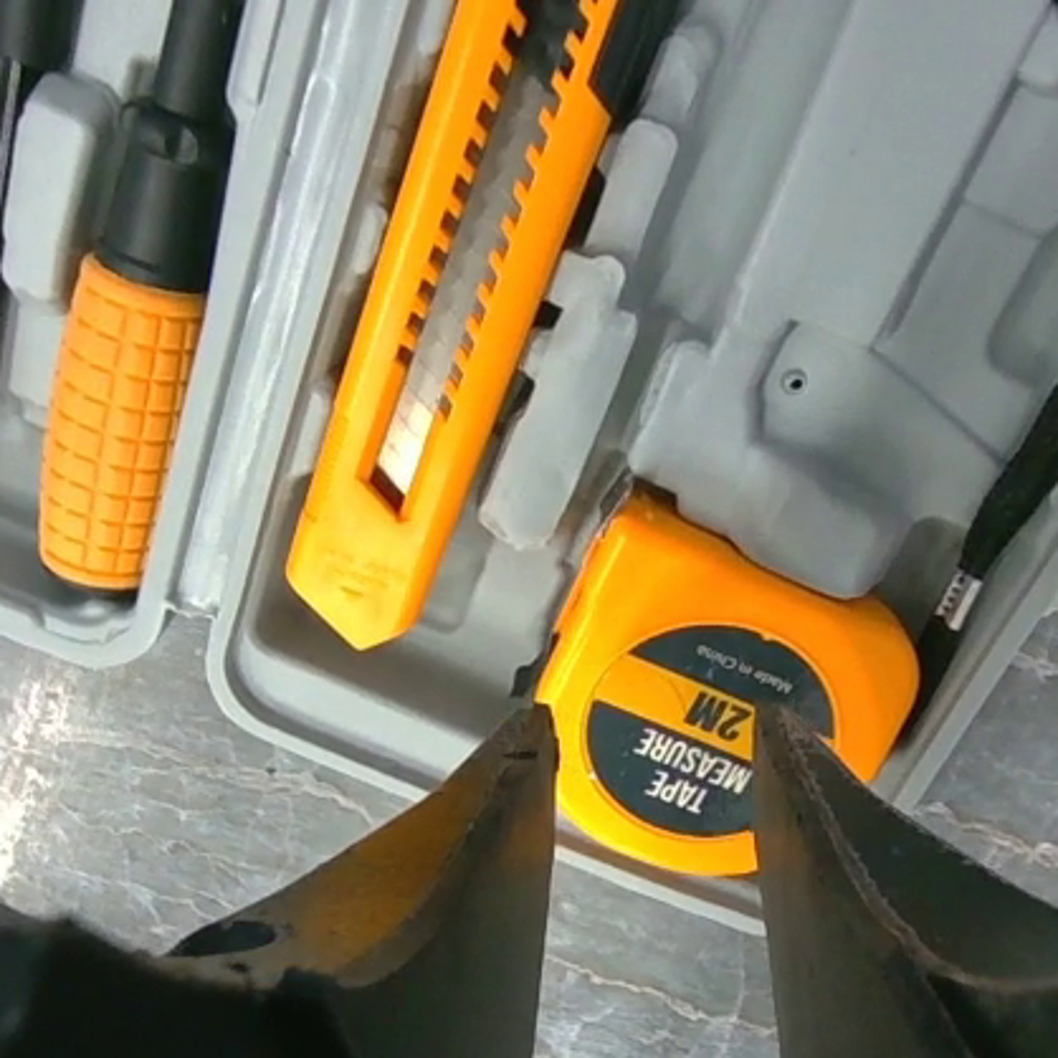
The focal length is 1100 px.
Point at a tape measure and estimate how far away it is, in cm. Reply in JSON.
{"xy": [694, 636], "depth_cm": 17.2}
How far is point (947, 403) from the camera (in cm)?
17.2
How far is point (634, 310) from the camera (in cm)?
16.6
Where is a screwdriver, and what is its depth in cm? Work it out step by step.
Position in the image: (135, 317)
Opposite edges: (81, 270), (204, 298)
Size in the image = sqrt((204 - 81)^2 + (298 - 270)^2) = 126 px
Physical size: about 1.8 cm
Depth = focal length * physical size / size in the image = 1100 * 1.8 / 126 = 15.7 cm
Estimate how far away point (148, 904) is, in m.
0.241
